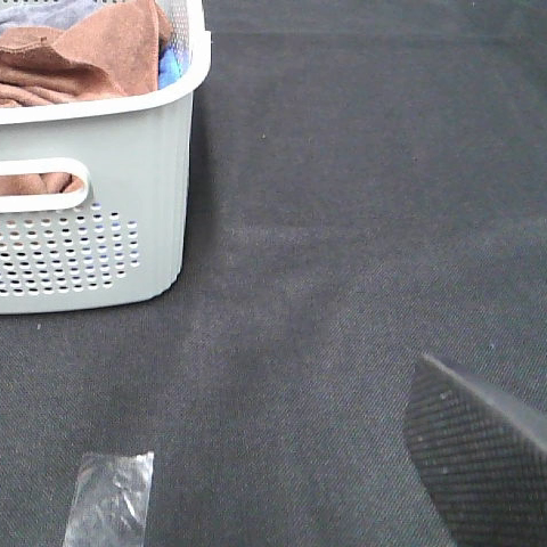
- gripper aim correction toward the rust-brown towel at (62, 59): 0.09 meters to the left, then 0.05 meters up
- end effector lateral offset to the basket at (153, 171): 0.02 meters to the left
